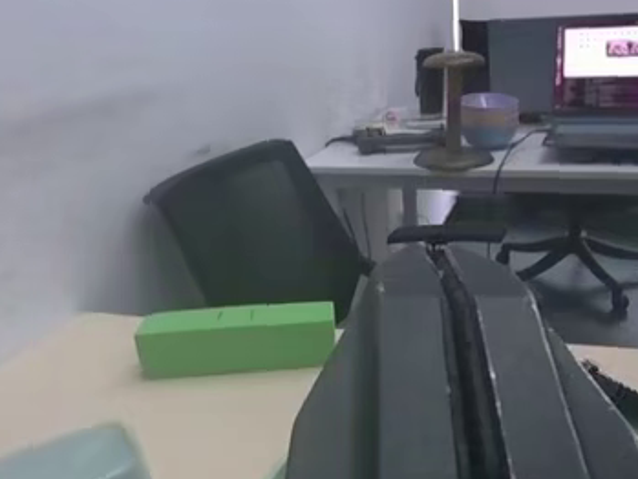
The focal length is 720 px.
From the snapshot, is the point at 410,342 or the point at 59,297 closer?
the point at 410,342

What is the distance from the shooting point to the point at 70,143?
0.88 metres

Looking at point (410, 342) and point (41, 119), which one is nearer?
point (410, 342)

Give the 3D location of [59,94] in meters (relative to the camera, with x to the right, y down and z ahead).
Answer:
(-0.302, -0.171, 0.865)

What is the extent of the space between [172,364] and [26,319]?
0.22 metres

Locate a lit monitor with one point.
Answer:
(616, 70)

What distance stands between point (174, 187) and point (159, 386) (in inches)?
15.33

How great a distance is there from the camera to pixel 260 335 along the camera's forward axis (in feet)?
2.35

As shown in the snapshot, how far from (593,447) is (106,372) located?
2.374ft

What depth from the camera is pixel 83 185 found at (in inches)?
35.62

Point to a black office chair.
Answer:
(258, 227)

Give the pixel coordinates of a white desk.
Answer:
(532, 165)

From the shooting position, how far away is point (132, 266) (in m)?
0.99

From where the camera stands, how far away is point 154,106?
100.9 cm

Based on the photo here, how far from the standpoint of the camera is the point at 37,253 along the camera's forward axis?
33.39 inches

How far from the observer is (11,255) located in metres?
0.82

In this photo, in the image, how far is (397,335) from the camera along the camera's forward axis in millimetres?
71

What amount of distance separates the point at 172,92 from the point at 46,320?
370 mm

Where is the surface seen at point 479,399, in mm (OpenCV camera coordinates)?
(15, 15, 66)
